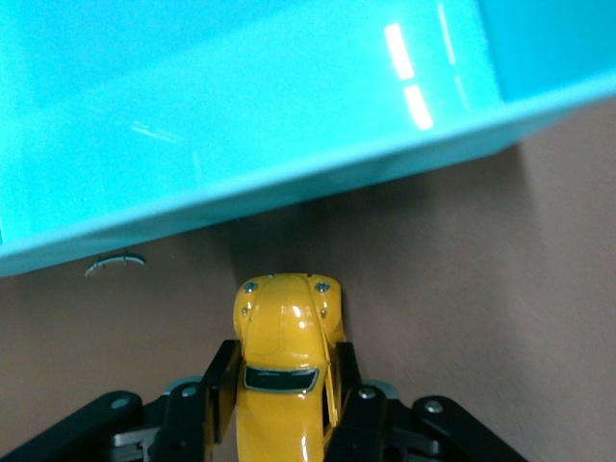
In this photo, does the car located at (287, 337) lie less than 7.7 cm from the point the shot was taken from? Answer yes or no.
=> no
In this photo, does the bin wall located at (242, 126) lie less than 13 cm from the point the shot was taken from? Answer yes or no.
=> no
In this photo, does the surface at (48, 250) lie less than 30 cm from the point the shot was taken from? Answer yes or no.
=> yes
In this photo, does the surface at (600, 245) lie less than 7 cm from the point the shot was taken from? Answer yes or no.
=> no
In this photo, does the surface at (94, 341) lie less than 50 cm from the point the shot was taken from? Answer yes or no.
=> yes
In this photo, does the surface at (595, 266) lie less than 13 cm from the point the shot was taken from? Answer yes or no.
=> no
